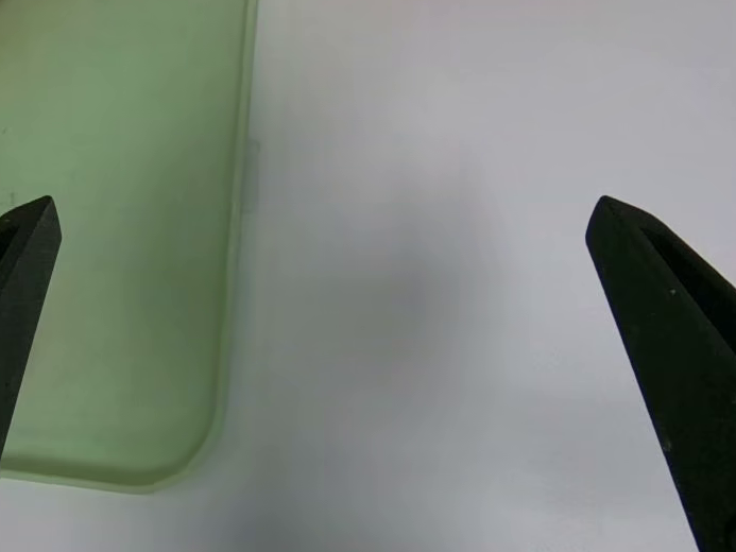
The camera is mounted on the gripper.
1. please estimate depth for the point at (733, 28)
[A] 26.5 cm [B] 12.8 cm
[A]
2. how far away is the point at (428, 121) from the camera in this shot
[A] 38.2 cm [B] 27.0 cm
[B]
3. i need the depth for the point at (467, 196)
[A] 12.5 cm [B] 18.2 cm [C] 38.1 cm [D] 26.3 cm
[D]
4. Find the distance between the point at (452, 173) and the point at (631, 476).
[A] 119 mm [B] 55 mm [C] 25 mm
[A]
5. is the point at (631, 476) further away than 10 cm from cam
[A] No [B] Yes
[B]
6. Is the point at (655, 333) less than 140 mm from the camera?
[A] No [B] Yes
[B]
